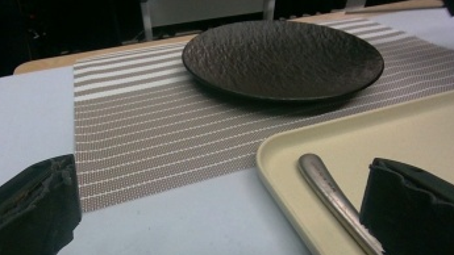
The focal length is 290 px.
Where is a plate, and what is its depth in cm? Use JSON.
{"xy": [282, 61], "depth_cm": 32.8}
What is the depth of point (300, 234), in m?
0.157
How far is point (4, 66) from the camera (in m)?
1.156
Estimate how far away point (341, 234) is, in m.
0.163
